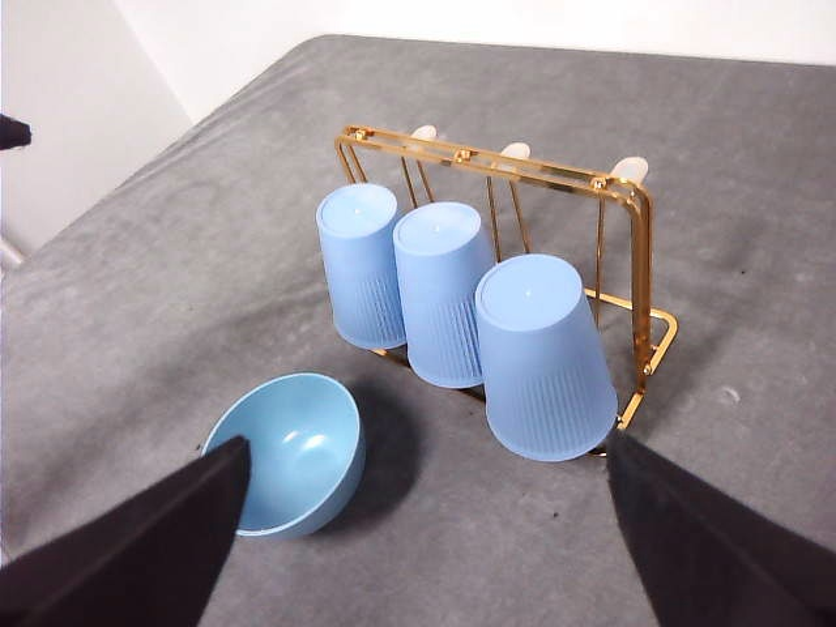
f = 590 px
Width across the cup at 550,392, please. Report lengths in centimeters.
~6.5 centimeters
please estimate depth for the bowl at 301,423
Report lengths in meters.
~0.454 meters
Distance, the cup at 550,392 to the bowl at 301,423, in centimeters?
~22.0 centimeters
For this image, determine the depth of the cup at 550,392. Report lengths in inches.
~12.3 inches
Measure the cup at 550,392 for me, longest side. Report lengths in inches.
~4.7 inches
